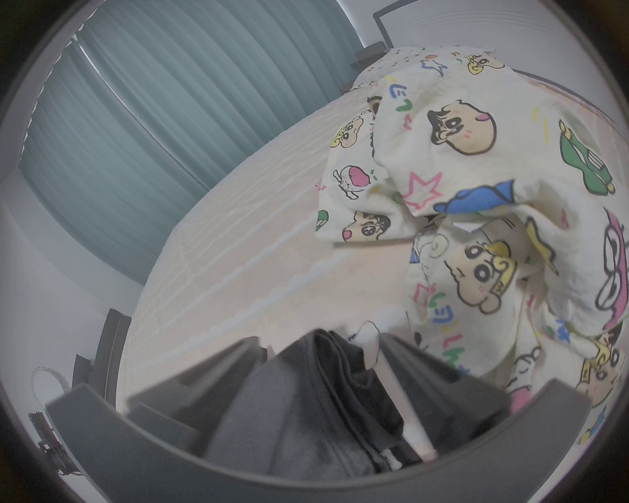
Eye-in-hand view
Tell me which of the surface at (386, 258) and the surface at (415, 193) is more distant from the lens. The surface at (386, 258).
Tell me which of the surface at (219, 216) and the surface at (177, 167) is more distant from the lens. The surface at (177, 167).
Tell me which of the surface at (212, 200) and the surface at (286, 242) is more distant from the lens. The surface at (212, 200).
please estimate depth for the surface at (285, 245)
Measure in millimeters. Around 221 mm.
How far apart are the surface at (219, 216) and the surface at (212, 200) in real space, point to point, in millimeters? Around 317 mm.
